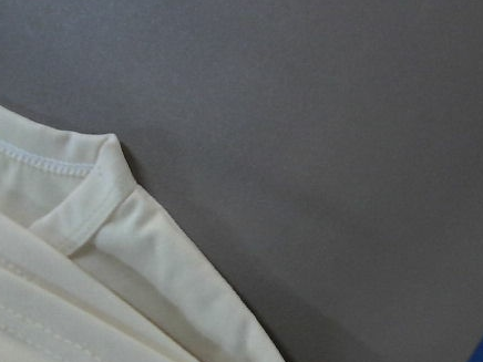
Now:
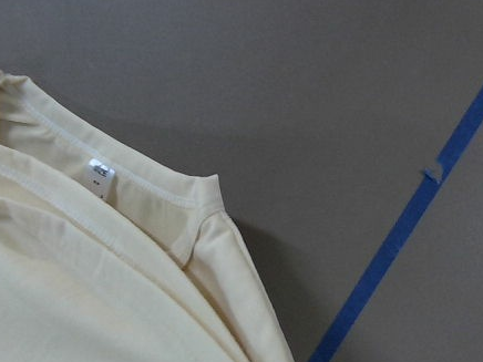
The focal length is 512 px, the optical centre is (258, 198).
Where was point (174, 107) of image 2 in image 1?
[159, 100]
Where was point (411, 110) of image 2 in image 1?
out of view
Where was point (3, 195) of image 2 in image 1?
out of view
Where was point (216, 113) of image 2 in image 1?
[224, 109]
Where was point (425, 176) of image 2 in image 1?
out of view
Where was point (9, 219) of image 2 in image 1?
out of view
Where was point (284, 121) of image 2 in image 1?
[331, 122]
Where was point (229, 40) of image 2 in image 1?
out of view
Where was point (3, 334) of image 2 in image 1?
out of view
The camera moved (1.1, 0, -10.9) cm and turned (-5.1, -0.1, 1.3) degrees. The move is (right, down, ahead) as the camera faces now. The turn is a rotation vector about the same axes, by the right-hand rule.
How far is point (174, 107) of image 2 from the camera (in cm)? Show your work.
In image 1: (159, 100)
Lens distortion: small
With the camera's turn undone = (159, 100) rotated by (5.1, 0.1, -1.3) degrees = (155, 54)
Shift in y = 54 - 107 = -53 px
Pixels from centre = 54 - 198 = -144 px
Depth = (focal length * move down - pixels from centre * move ahead) / shift = (512 * 0 - (-144) * (-10.9)) / (-53) = (0 - 1569.6) / (-53) = -1569.6 / (-53) = 29.6 cm
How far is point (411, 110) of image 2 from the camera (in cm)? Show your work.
In image 1: out of view, so can't triangulate
Depth ~ 28.2 cm
